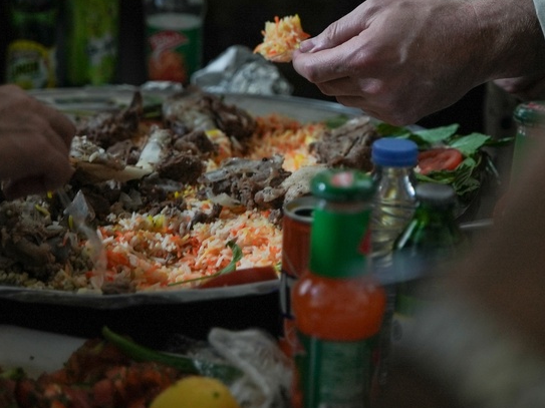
<question>What is the depth value of the glass bottle at (336, 307)? No need to be exact. Tell me briefly.</question>
<answer>Approximately 1.1 m.</answer>
<question>What distance is the plastic water bottle at (391, 194) from the camera at? No need to be exact. Tell me briefly.</question>
<answer>The plastic water bottle at (391, 194) sits about 1.3 m away.</answer>
<question>I'd like the distance from the camera to the soda can at (293, 263). No need to be exact. Tell me briefly.</question>
<answer>The camera is 1.2 m from the soda can at (293, 263).</answer>
<question>For this image, determine the depth of the green leafy garnish at (461, 142). No need to be exact. Tell me briefly.</question>
<answer>Approximately 1.6 m.</answer>
